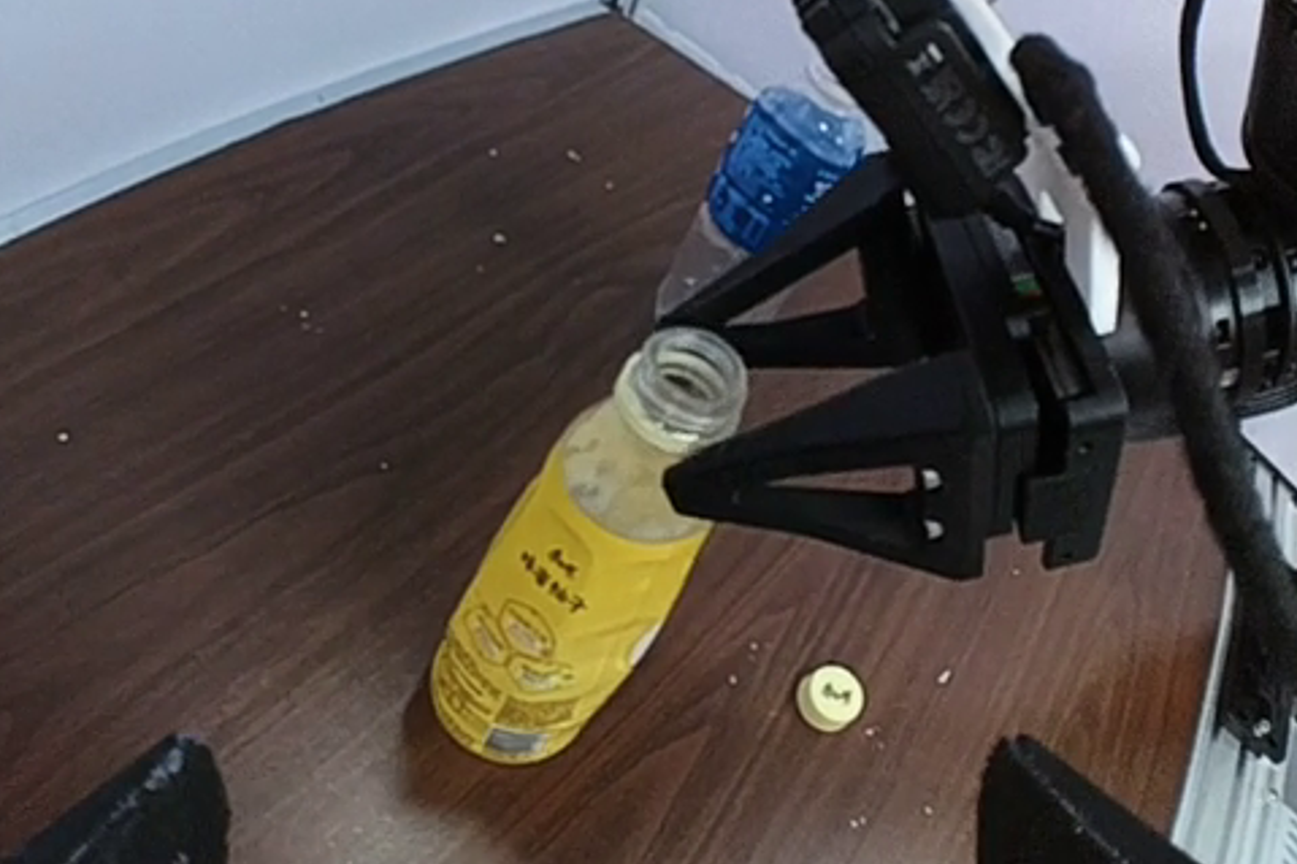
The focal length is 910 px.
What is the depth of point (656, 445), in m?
0.218
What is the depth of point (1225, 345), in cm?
17.6
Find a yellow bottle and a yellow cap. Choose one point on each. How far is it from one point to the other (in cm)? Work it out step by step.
Yellow bottle: pixel (583, 572), depth ≈ 24.4 cm
Yellow cap: pixel (829, 694), depth ≈ 39.6 cm
Difference across the image ≈ 15.5 cm
Depth difference = 39.6 - 24.4 = 15.2 cm
Distance = √(difference across the image² + depth difference²) = √(15.5² + 15.2²) = 21.7 cm
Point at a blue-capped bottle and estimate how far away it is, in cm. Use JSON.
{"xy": [794, 144], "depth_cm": 41.1}
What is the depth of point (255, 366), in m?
0.434
